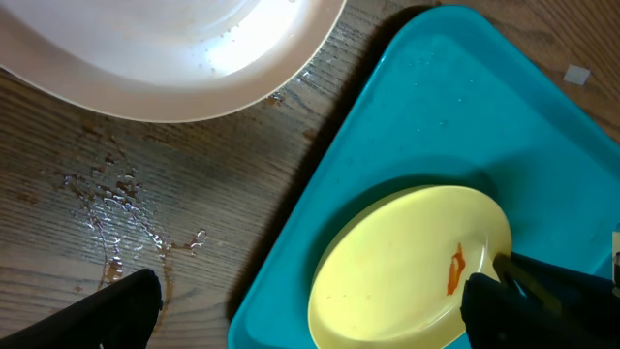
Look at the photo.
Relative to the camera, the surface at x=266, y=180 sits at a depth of 211 mm.
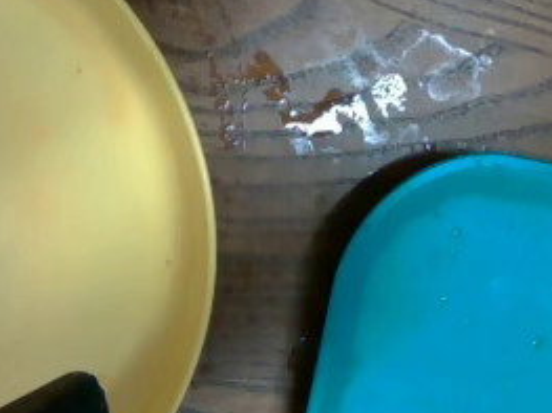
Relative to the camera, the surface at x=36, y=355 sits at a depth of 211 mm.
